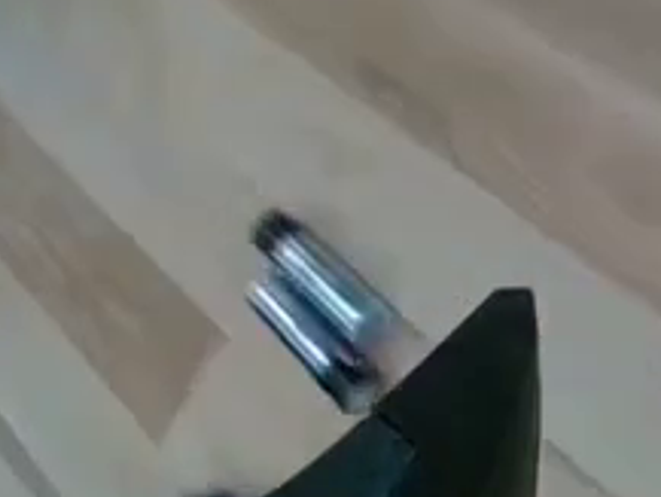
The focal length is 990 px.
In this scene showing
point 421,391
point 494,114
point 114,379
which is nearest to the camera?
point 421,391

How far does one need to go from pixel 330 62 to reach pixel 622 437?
14.7 cm

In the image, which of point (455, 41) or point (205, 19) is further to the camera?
point (205, 19)

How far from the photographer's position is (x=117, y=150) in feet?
1.23

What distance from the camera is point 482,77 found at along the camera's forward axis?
27.4 cm

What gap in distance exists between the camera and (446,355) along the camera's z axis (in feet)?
0.29

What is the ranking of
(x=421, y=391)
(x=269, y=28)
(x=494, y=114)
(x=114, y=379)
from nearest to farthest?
1. (x=421, y=391)
2. (x=494, y=114)
3. (x=269, y=28)
4. (x=114, y=379)

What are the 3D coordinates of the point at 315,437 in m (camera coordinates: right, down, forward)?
(-0.003, 0.055, 0.302)

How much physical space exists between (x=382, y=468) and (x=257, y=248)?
10.16 inches

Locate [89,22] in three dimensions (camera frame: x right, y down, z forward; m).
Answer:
(-0.090, -0.087, 0.394)

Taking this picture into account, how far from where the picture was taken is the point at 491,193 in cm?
26.9

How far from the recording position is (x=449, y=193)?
0.28 meters

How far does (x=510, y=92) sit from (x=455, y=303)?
6.0cm

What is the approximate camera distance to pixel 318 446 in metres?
0.30

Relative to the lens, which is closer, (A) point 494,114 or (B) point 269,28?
(A) point 494,114

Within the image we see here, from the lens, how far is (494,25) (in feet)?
0.90

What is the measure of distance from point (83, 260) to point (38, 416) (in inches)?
2.32

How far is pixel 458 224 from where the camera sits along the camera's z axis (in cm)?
27.5

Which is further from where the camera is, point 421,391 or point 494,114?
point 494,114

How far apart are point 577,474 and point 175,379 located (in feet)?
0.49

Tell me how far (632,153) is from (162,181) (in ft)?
0.58

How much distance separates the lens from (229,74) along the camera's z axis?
1.116ft

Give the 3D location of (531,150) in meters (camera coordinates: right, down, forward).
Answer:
(0.055, -0.026, 0.262)
